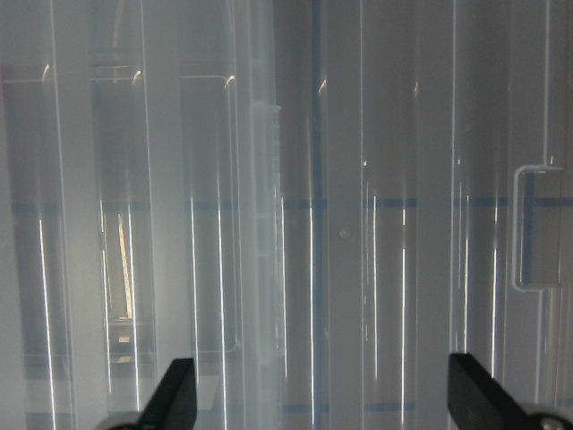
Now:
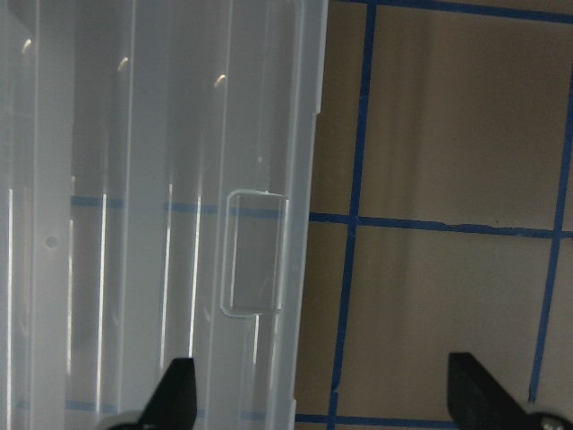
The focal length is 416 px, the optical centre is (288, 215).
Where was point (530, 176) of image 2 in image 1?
out of view
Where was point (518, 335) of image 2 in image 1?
out of view
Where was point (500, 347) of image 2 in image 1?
out of view
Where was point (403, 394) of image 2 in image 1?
out of view
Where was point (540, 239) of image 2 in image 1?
out of view
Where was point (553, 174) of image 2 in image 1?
out of view
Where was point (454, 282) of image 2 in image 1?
out of view
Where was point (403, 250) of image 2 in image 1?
out of view
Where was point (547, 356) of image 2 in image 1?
out of view
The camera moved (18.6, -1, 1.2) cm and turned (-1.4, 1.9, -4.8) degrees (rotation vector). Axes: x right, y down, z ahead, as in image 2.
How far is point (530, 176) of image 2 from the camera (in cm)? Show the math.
In image 1: out of view, so can't triangulate
Depth by eye ≈ 47.1 cm
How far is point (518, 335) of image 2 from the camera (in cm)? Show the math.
In image 1: out of view, so can't triangulate
Depth by eye ≈ 49.0 cm
